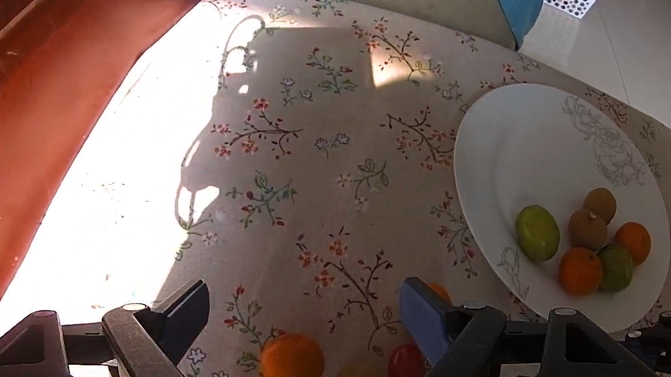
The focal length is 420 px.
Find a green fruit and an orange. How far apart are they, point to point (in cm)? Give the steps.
Green fruit: pixel (536, 227), depth ≈ 22.7 cm
Orange: pixel (291, 358), depth ≈ 18.8 cm
Difference across the image ≈ 15.8 cm
Depth difference = 22.7 - 18.8 = 3.9 cm
Distance = √(difference across the image² + depth difference²) = √(15.8² + 3.9²) = 16.3 cm
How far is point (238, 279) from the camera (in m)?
0.231
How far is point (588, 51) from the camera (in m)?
0.951
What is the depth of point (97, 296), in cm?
21.8
